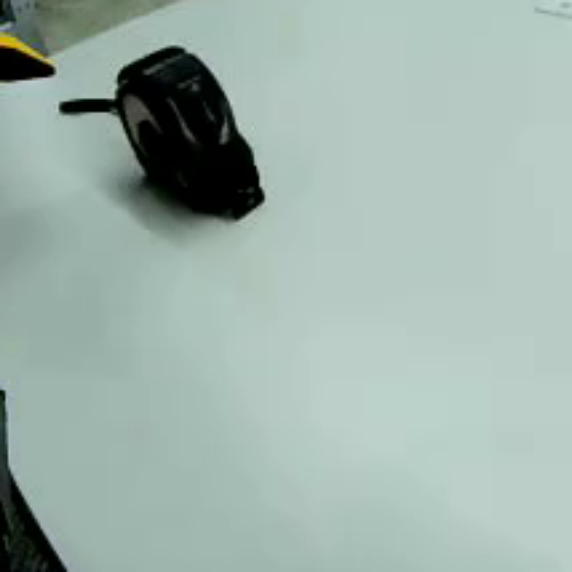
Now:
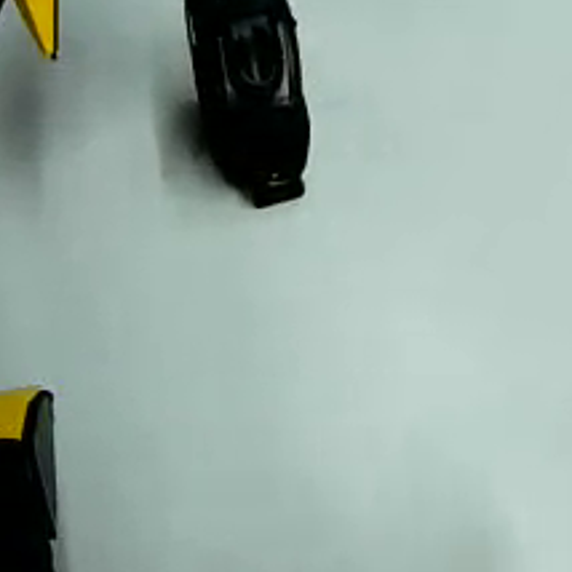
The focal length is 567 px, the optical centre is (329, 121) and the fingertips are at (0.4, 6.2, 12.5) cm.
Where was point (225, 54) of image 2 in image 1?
[180, 110]
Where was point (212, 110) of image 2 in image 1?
[175, 163]
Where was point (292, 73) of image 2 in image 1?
[227, 113]
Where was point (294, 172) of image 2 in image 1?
[256, 184]
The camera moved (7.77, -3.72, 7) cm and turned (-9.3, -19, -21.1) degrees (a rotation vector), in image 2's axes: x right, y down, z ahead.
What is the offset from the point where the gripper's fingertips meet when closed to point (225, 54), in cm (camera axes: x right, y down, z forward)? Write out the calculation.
In image 1: (180, 110)
Lens distortion: small
With the camera's turn undone = (180, 110) rotated by (9.3, 19, 21.1) degrees = (397, 1)
Parallax in x = 397 - 225 = 172 px
Pixels from centre = 397 - 329 = 68 px
Depth = (focal length · move right - pixels from centre · move ahead) / parallax = (567 · 7.77 - 68 · 7) / 172 = (4405.59 - 476) / 172 = 3929.59 / 172 = 22.8 cm
Right of the camera = (x - centre x) · depth / focal length = (225 - 329) · 22.8 / 567 = -4.2 cm
Down from the camera = (y - centre y) · depth / focal length = (54 - 121) · 22.8 / 567 = -2.7 cm
Offset = (right, down, depth) - fingertips = (-4.2, -2.7, 22.8) - (0.4, 6.2, 12.5) = (-4.6, -8.9, 10.3) cm
Is that point where the fingertips would close? no
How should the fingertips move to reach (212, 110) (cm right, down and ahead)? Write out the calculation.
In image 1: (175, 163)
Lens distortion: small
With the camera's turn undone = (175, 163) rotated by (9.3, 19, 21.1) degrees = (375, 49)
Parallax in x = 375 - 212 = 163 px
Pixels from centre = 375 - 329 = 46 px
Depth = (focal length · move right - pixels from centre · move ahead) / parallax = (567 · 7.77 - 46 · 7) / 163 = (4405.59 - 322) / 163 = 4083.59 / 163 = 25.1 cm
Right of the camera = (x - centre x) · depth / focal length = (212 - 329) · 25.1 / 567 = -5.2 cm
Down from the camera = (y - centre y) · depth / focal length = (110 - 121) · 25.1 / 567 = -0.5 cm
Offset = (right, down, depth) - fingertips = (-5.2, -0.5, 25.1) - (0.4, 6.2, 12.5) = (-5.6, -6.7, 12.6) cm
Is that point where the fingertips would close? no
